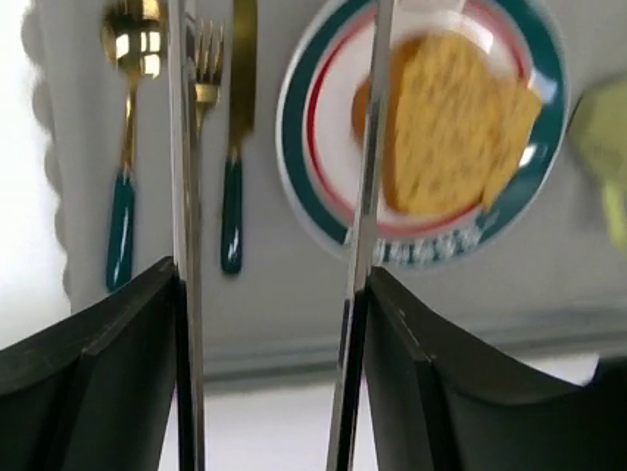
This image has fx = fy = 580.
Q1. 90 mm forward along the gripper axis — would that still leave it short of the gold spoon @ (136, 15)? Write 1 for yes and 0 for no.
A1. 1

Q2. Before grasping the gold spoon @ (136, 15), does the gripper need to go left? Write 1 for yes and 0 for no.
A2. 1

